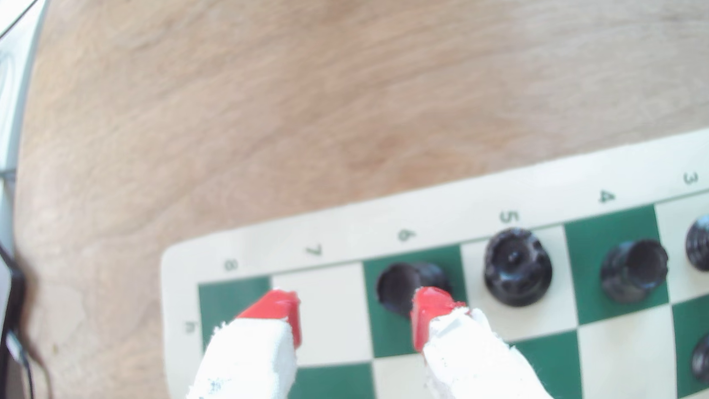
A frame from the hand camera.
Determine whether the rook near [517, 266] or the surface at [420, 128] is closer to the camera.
It looks like the rook near [517, 266] is nearer.
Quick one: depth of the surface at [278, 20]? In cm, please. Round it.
Roughly 24 cm from the viewpoint.
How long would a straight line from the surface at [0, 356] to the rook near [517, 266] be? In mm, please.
About 316 mm, straight-line.
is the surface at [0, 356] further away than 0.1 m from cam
yes
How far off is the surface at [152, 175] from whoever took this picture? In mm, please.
About 240 mm from the camera.
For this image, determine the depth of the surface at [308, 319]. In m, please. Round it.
Depth: 0.20 m.
